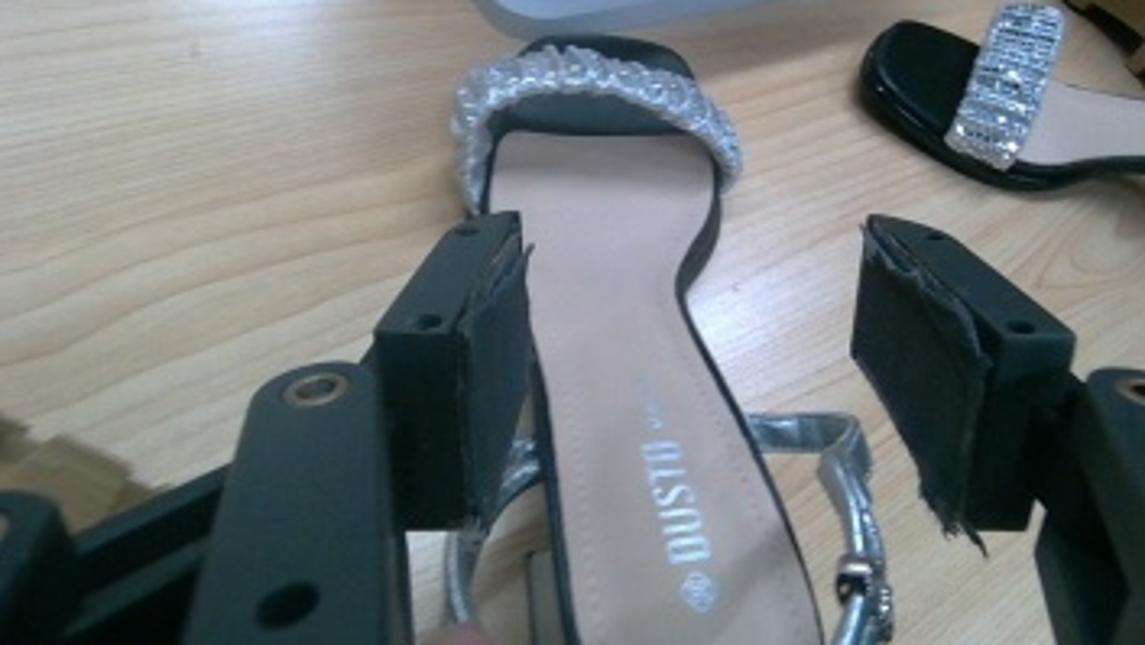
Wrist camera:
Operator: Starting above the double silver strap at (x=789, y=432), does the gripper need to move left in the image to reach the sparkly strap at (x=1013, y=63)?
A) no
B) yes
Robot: A) no
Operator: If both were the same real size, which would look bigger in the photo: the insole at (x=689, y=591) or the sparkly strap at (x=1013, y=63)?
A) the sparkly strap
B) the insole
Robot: B) the insole
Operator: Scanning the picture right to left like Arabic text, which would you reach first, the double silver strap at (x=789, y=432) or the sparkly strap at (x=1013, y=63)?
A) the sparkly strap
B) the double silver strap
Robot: A) the sparkly strap
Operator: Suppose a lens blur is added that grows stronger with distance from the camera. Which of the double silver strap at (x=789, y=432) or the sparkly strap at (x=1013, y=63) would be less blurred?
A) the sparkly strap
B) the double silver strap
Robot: B) the double silver strap
